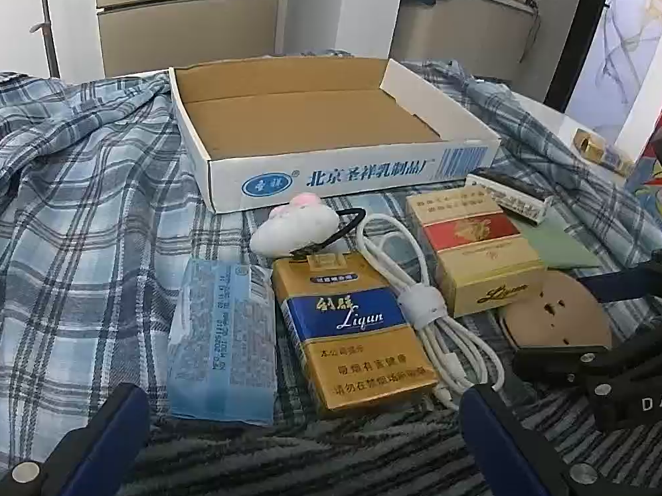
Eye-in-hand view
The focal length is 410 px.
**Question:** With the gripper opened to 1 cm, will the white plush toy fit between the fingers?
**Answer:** No.

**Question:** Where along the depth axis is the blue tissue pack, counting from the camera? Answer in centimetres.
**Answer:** Roughly 15 cm.

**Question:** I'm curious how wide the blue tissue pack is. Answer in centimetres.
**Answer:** Roughly 4 cm.

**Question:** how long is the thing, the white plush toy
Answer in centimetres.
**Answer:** Roughly 4 cm.

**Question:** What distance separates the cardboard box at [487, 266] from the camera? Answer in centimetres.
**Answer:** Roughly 20 cm.

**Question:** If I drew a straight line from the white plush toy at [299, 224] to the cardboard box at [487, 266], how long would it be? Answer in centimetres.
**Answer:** Roughly 10 cm.

